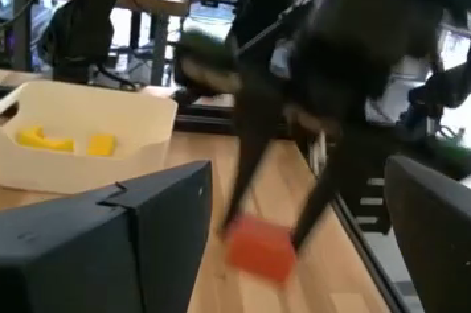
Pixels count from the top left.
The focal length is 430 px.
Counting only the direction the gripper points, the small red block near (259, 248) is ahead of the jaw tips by 7 cm.
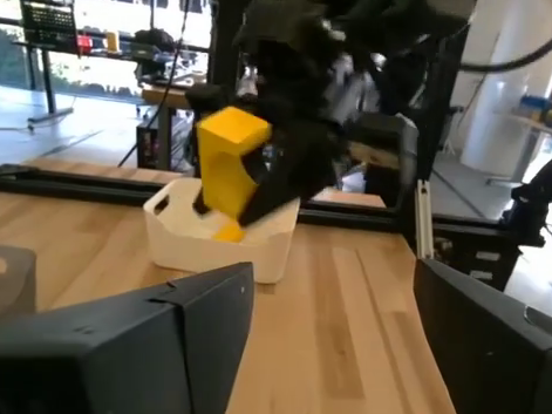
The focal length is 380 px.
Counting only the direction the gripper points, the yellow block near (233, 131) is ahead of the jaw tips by 15 cm.
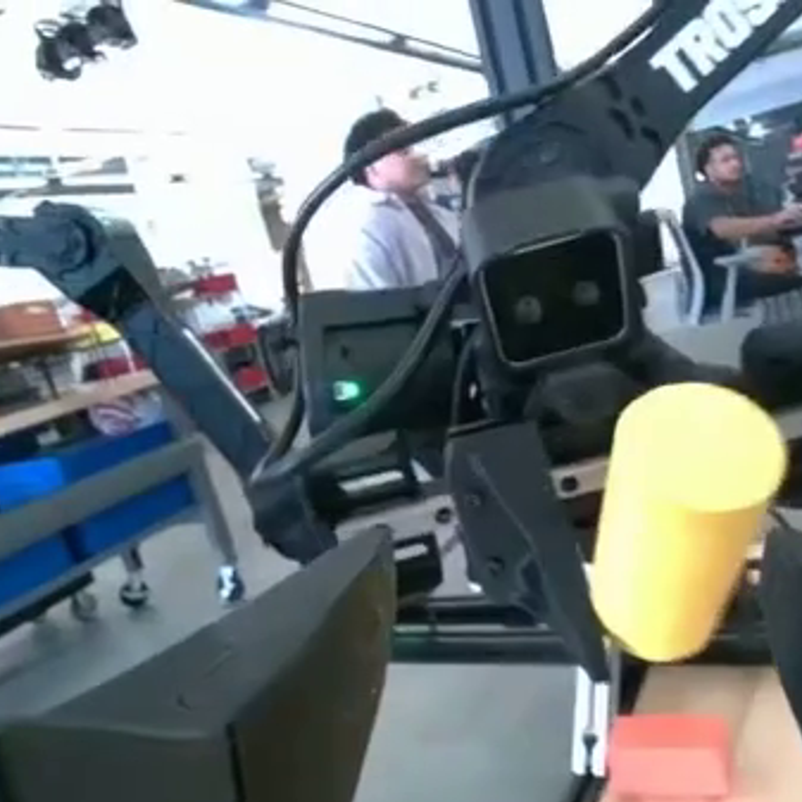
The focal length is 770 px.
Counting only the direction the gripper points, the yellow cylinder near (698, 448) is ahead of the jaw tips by 2 cm.
